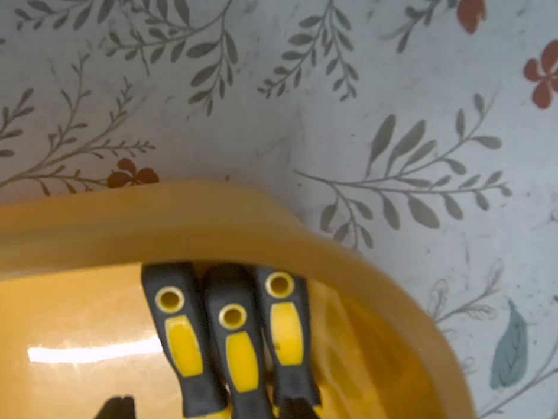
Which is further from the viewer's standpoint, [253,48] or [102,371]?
[102,371]

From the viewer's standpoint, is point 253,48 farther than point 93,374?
No

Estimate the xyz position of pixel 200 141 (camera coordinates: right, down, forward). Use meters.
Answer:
(-0.025, -0.020, 0.119)

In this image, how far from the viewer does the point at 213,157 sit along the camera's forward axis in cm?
12.1

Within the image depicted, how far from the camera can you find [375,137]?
5.09 inches

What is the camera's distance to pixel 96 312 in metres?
0.127

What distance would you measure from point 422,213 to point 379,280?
8.2 centimetres

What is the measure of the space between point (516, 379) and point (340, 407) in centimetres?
7.4

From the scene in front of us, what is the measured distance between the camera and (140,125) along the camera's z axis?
114 millimetres

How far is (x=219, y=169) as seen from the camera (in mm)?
123

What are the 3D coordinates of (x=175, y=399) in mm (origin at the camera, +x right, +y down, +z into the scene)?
(-39, 65, 144)

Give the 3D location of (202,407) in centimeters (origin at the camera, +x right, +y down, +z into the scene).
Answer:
(-2.6, 6.0, 13.0)

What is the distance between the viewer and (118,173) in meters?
0.118

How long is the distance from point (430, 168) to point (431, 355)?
0.254 feet

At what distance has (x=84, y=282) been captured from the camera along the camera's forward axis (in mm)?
123

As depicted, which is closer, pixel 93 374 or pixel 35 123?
pixel 35 123

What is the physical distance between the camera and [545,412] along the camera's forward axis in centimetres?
17.8

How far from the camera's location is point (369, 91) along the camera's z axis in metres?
0.124

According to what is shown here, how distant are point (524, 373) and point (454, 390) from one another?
4.62 inches

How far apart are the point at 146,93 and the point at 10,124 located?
0.139 ft
